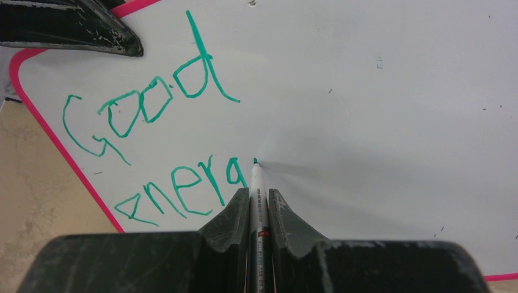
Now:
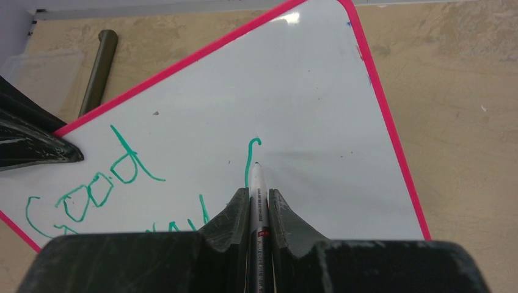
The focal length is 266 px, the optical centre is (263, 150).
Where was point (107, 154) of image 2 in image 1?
[173, 53]
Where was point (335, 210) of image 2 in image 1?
[444, 181]
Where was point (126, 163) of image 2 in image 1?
[195, 69]
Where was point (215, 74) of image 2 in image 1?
out of view
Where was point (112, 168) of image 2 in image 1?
[176, 74]
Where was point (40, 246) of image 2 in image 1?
[74, 159]
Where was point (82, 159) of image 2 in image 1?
[141, 53]
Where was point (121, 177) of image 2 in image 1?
[184, 87]
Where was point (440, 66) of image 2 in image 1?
out of view
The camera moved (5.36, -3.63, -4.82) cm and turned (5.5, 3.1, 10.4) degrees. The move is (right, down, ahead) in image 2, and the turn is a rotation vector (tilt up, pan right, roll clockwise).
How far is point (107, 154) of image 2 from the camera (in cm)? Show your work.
Match in image 1: (173, 53)
Lens distortion: small
With the camera's turn undone = (173, 53) rotated by (-5.5, -3.1, -10.4) degrees = (146, 98)
Shift in y = 98 - 154 = -56 px
Pixels from centre = 98 - 150 = -52 px
Depth = (focal length * move down - pixels from centre * move ahead) / shift = (266 * (-3.63) - (-52) * (-4.82)) / (-56) = (-965.58 - 250.64) / (-56) = -1216.22 / (-56) = 21.7 cm
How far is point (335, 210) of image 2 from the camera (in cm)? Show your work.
Match in image 1: (444, 181)
Lens distortion: small
With the camera's turn undone = (444, 181) rotated by (-5.5, -3.1, -10.4) degrees = (430, 174)
Shift in x = 430 - 335 = 95 px
Pixels from centre = 430 - 263 = 167 px
Depth = (focal length * move right - pixels from centre * move ahead) / shift = (266 * 5.36 - 167 * (-4.82)) / 95 = (1425.76 - (-804.94)) / 95 = 2230.7 / 95 = 23.5 cm
